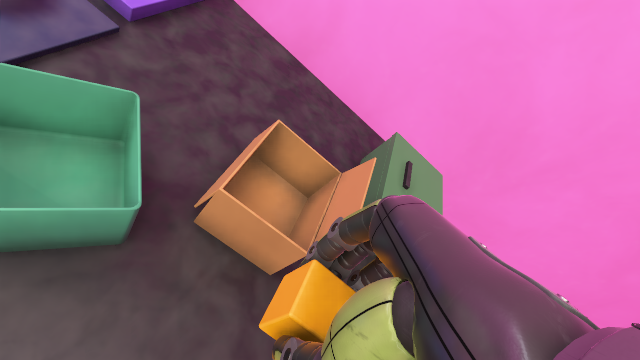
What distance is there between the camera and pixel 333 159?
22.89 inches

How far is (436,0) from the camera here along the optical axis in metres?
0.75

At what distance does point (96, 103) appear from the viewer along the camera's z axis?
0.29m

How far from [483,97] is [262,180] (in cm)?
75.2

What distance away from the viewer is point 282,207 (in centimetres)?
44.0

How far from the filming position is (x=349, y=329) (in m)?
0.10

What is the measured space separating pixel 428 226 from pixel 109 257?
31.3 centimetres

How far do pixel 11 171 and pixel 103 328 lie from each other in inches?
6.75

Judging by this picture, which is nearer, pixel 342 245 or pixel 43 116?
pixel 342 245

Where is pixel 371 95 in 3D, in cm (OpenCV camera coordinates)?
(17.2, -28.2, 96.0)

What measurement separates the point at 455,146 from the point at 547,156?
0.27 metres

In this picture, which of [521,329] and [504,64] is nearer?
[521,329]

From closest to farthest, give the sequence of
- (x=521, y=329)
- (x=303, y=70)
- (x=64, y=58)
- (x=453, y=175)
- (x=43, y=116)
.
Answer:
(x=521, y=329)
(x=43, y=116)
(x=64, y=58)
(x=303, y=70)
(x=453, y=175)

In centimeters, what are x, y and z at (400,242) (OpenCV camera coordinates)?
(3.0, 2.3, 10.7)

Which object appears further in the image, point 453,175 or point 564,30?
point 453,175

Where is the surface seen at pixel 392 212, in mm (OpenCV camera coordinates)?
(31, 14, 124)

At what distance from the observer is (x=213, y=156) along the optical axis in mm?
415

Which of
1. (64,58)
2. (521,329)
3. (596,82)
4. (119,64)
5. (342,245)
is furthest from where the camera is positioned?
(596,82)

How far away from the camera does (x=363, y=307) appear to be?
95mm

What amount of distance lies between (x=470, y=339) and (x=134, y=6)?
563 millimetres

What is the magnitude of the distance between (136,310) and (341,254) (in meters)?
0.22

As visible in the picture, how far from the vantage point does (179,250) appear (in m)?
0.33

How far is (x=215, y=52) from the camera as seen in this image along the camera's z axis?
525mm
